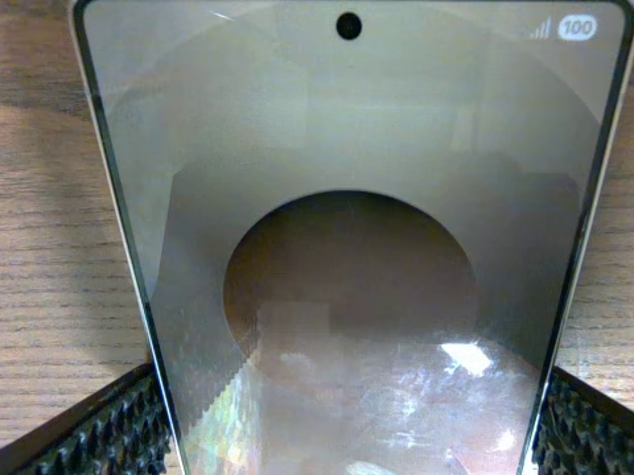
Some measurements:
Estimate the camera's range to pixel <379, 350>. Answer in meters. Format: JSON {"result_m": 0.08}
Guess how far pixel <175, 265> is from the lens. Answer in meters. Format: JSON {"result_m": 0.08}
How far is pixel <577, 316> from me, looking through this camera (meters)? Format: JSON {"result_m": 0.08}
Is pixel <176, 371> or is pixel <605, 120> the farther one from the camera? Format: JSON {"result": "pixel <176, 371>"}
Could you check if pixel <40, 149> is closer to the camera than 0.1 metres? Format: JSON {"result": true}
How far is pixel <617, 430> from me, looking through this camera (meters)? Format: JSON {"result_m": 0.06}
